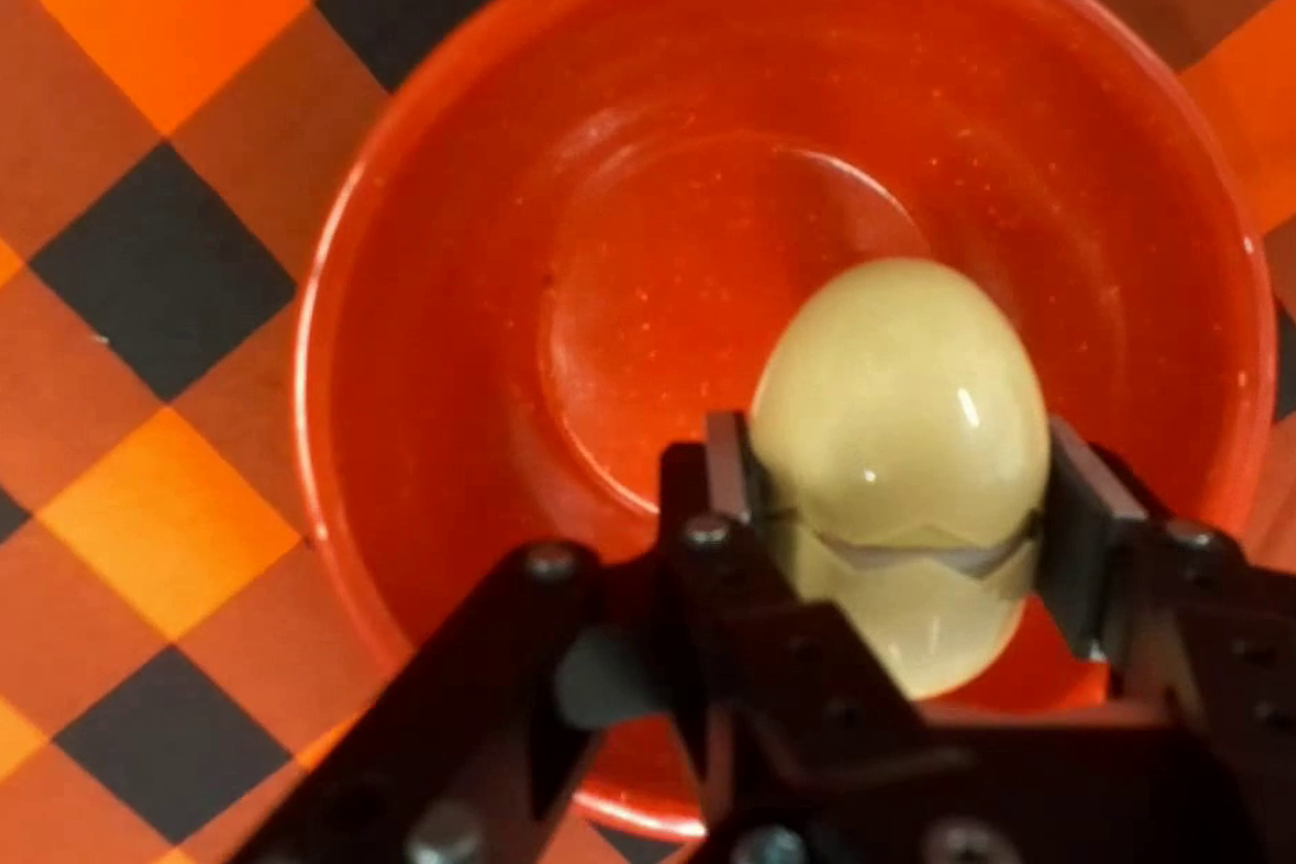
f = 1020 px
1. Verify: width of the glossy tan oval egg > 9.2 centimeters? Write 1 for yes and 0 for no.
0
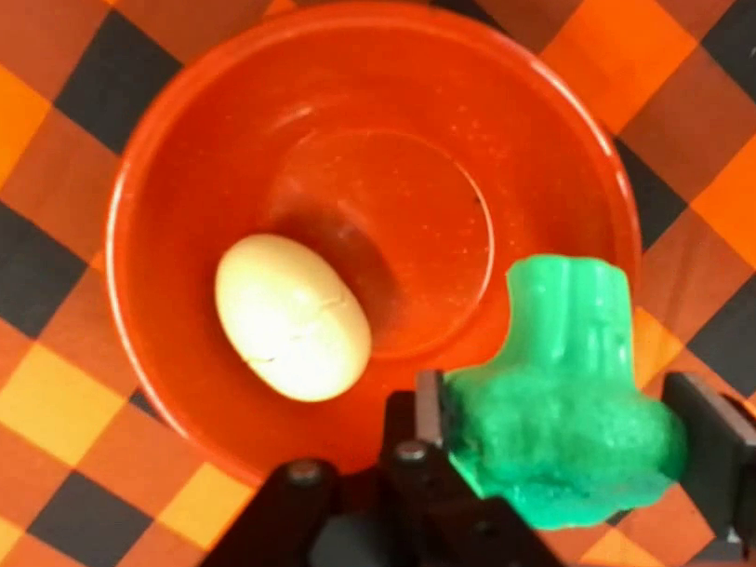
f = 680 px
2. Verify: width of the cream egg > 3 centimeters? Write 1 for yes and 0 for no.
1
